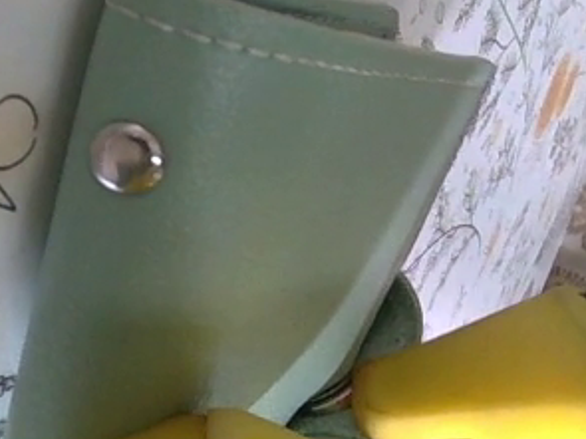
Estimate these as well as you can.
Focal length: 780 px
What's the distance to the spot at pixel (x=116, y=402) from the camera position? about 7.9 centimeters
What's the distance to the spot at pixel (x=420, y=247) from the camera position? about 23.1 centimeters
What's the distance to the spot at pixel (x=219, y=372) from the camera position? about 8.8 centimeters
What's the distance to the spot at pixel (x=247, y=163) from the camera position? about 7.5 centimeters
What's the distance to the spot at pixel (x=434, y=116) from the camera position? about 10.2 centimeters
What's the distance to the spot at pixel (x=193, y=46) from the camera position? about 6.6 centimeters
